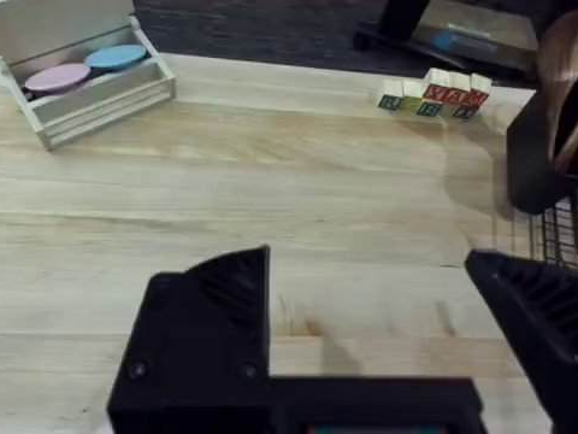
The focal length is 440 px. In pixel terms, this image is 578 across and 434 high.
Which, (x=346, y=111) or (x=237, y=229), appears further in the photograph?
(x=346, y=111)

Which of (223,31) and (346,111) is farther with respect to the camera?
(223,31)

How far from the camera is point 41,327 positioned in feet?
1.528

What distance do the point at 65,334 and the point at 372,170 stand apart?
0.445 metres

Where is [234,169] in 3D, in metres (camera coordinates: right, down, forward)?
(-0.075, -0.065, 0.596)

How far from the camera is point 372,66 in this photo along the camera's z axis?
208.1cm

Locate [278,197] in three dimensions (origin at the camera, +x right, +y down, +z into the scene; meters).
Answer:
(-0.014, -0.027, 0.589)

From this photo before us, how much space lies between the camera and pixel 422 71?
2.113 m

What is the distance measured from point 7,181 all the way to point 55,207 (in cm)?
7.2

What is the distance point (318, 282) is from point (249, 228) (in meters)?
0.111

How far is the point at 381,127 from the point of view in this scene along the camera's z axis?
67.4 centimetres

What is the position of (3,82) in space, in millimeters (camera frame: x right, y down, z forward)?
(-397, -187, 596)

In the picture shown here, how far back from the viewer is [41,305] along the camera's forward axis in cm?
47.6

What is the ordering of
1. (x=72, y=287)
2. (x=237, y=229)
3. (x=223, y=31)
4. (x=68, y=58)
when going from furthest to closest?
(x=223, y=31) > (x=68, y=58) > (x=237, y=229) > (x=72, y=287)

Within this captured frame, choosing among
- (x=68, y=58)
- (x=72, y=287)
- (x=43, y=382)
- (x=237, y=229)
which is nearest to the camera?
(x=43, y=382)

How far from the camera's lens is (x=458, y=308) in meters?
0.560

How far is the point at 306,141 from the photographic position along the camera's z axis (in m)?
0.638

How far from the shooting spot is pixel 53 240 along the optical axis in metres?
0.510

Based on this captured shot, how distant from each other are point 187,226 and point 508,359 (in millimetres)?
427

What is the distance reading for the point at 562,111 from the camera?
1.916 ft

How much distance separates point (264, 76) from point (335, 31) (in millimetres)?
1642

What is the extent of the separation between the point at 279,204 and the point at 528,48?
2.071 metres

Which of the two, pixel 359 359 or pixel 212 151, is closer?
pixel 359 359
